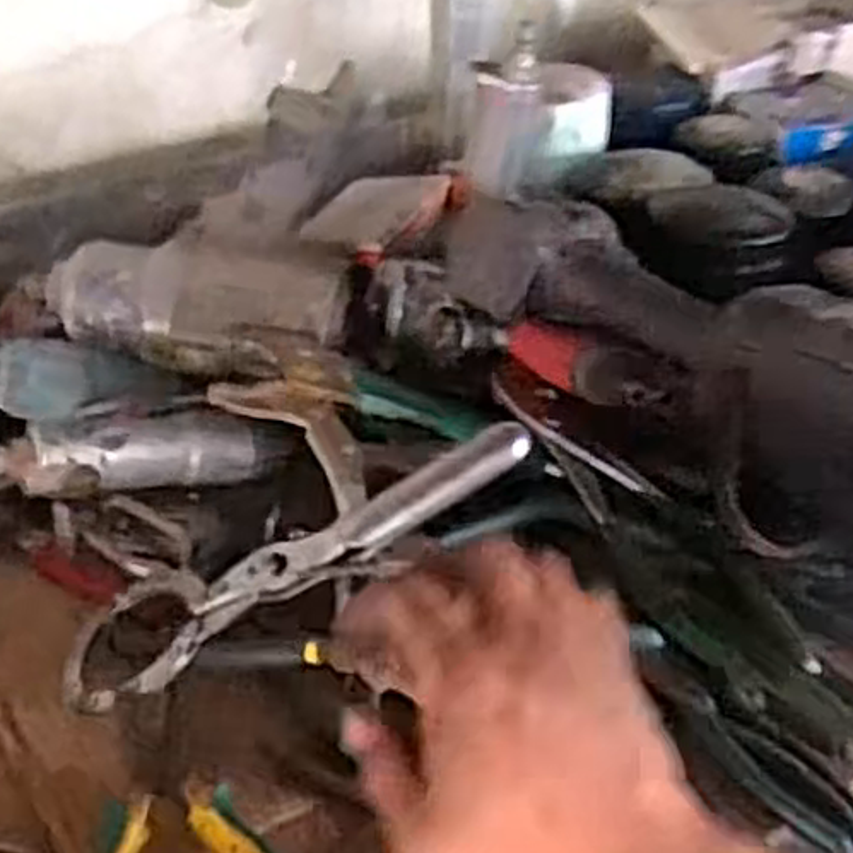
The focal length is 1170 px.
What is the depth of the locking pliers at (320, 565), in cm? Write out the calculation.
Edges: (64, 685), (521, 426)
Real size parallel to the image plane ~ 23.8 cm
Size in pixels = sqrt((521 - 64)**2 + (685 - 426)**2) = 525 px
Depth = focal length * real size / size in pixels = 1170 * 23.8 / 525 = 53.0 cm
